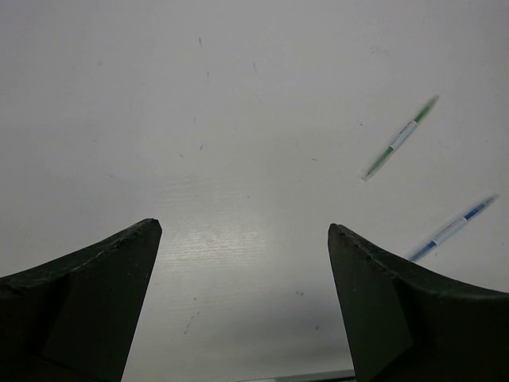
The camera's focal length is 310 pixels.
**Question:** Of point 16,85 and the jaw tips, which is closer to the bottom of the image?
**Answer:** the jaw tips

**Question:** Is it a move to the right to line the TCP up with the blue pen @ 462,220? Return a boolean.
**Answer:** true

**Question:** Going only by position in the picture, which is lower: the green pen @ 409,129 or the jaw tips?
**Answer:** the jaw tips

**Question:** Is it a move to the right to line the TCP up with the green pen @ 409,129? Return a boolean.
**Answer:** true

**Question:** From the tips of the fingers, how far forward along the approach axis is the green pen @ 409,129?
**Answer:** ~22.7 centimetres

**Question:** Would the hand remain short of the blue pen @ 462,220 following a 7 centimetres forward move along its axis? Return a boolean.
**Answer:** true

